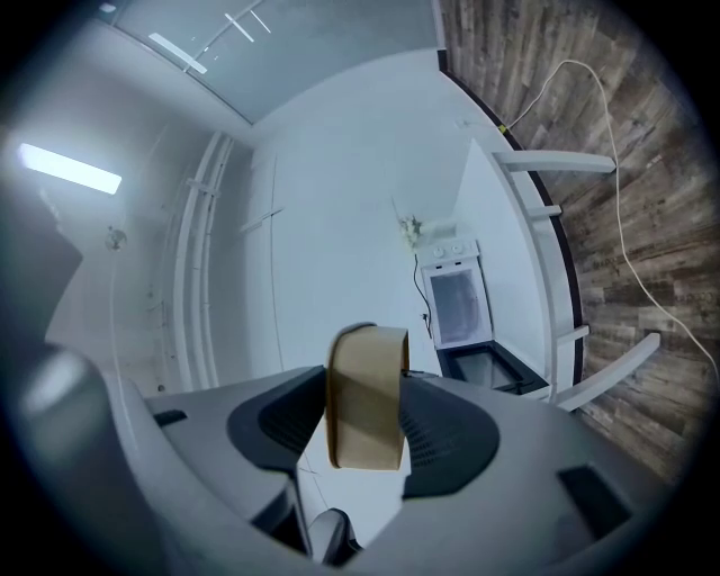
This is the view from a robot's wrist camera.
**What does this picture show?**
A wide fisheye view of a gripper holding a tan, curved object in a white-walled room with a small white appliance-like item and a wood-look floor.

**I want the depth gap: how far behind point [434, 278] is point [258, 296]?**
Point [258, 296] is 2.8 feet farther back.

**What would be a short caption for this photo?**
Gripper holding a tan object

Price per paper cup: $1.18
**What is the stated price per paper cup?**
$1.18

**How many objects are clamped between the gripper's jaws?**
One object is clamped between the jaws.

